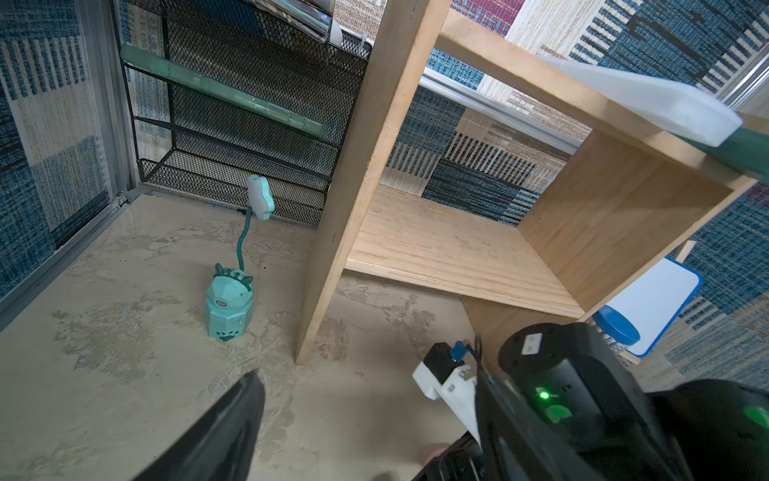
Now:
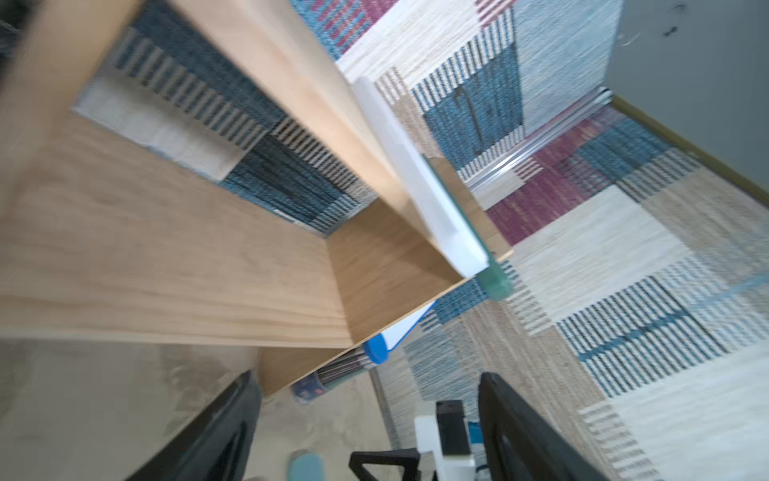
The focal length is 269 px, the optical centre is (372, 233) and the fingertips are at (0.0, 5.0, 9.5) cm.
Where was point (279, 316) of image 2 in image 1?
[500, 279]
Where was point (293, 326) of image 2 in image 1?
[516, 287]
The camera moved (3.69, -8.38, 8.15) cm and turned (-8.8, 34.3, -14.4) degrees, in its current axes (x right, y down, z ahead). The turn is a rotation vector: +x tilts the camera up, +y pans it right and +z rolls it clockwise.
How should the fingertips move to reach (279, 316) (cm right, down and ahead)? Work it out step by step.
Same point in image 1: (500, 279)
Lens distortion: small
Corrected for the turn = (500, 279) rotated by (8.8, -34.3, 14.4) degrees = (322, 242)
Parallax in y = 242 - 316 = -74 px
Pixels from centre = 242 - 233 = 9 px
Depth = (focal length * move down - pixels from centre * move ahead) / parallax = (269 * (-8.38) - 9 * 8.15) / (-74) = (-2254.22 - 73.35) / (-74) = -2327.57 / (-74) = 31.5 cm
Right of the camera ~ -10.8 cm
Down from the camera ~ 9.1 cm
Offset = (right, down, depth) - fingertips = (-10.8, 9.1, 31.5) - (0.0, 5.0, 9.5) = (-10.8, 4.1, 22.0) cm
Would the fingertips close on that exact spot? no
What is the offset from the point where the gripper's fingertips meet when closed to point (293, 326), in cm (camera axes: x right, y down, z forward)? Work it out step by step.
Same point in image 1: (516, 287)
Lens distortion: small
Corrected for the turn = (516, 287) rotated by (8.8, -34.3, 14.4) degrees = (333, 252)
Parallax in y = 252 - 326 = -74 px
Pixels from centre = 252 - 233 = 19 px
Depth = (focal length * move down - pixels from centre * move ahead) / parallax = (269 * (-8.38) - 19 * 8.15) / (-74) = (-2254.22 - 154.85) / (-74) = -2409.07 / (-74) = 32.6 cm
Right of the camera ~ -9.6 cm
Down from the camera ~ 10.5 cm
Offset = (right, down, depth) - fingertips = (-9.6, 10.5, 32.6) - (0.0, 5.0, 9.5) = (-9.6, 5.5, 23.1) cm
Would the fingertips close on that exact spot? no
